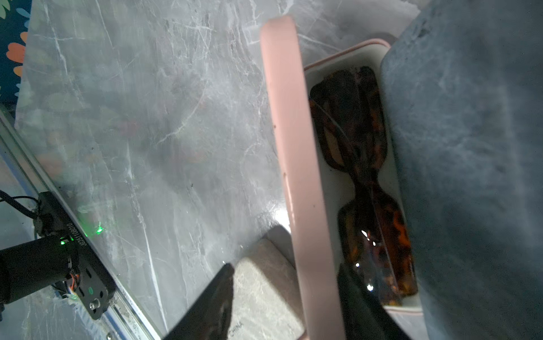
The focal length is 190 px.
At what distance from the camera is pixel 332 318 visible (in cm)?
7.0

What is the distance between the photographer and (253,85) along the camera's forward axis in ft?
0.536

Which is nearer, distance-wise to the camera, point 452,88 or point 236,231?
point 452,88

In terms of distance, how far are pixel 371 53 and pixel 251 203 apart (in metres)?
0.142

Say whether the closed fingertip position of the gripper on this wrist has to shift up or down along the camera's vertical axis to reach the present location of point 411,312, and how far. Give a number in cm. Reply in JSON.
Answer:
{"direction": "down", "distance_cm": 4.5}

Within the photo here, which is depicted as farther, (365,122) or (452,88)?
(365,122)

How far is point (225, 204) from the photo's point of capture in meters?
0.185

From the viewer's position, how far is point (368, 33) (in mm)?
129

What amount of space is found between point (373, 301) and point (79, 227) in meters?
0.409

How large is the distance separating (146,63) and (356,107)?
0.731ft

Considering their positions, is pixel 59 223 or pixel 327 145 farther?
pixel 59 223

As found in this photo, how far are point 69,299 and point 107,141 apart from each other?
260 mm

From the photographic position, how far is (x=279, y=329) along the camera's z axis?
0.139 meters

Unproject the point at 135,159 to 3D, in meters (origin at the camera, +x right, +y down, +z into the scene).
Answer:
(-0.171, -0.007, 0.229)

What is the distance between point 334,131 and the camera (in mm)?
135

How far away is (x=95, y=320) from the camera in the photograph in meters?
0.281

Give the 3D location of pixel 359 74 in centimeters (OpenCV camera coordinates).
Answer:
(5.5, -5.7, 12.7)

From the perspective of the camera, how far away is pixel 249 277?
0.146m

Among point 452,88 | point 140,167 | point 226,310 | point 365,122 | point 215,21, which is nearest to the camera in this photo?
point 452,88

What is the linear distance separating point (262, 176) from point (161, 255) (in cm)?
16.6

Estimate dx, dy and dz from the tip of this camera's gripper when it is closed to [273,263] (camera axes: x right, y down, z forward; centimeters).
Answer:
(-0.4, 2.4, 6.1)

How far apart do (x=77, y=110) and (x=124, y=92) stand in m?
0.105

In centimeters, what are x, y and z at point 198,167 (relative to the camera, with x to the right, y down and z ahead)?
(-8.1, 0.1, 19.4)

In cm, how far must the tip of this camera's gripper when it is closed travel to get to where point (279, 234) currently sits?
7.2

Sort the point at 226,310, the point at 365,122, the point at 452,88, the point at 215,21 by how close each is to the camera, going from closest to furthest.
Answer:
the point at 452,88 < the point at 226,310 < the point at 365,122 < the point at 215,21

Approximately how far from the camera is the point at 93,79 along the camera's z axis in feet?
0.803

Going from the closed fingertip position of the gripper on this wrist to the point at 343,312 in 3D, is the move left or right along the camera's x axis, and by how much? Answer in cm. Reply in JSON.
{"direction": "right", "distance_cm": 2.5}
